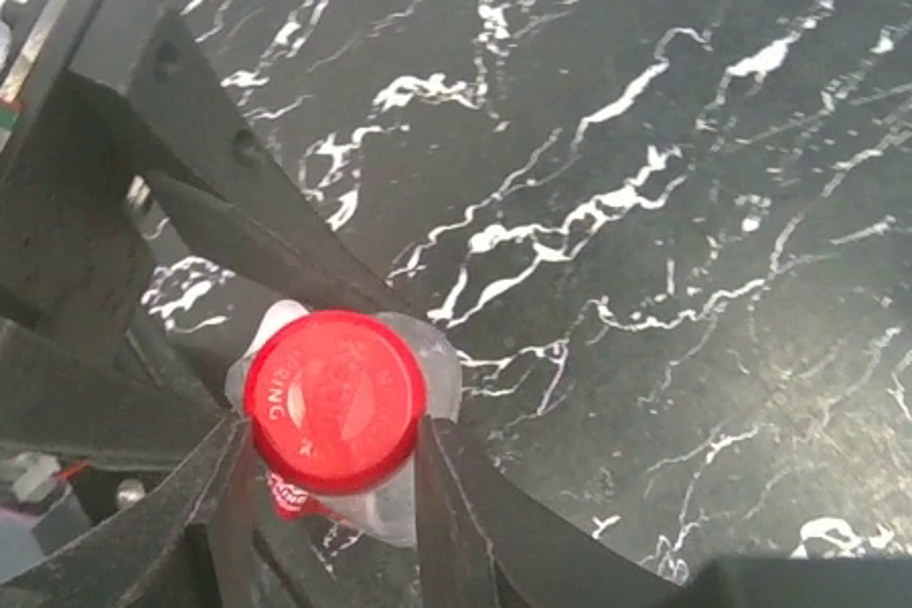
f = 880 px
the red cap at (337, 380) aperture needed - 3.0 cm
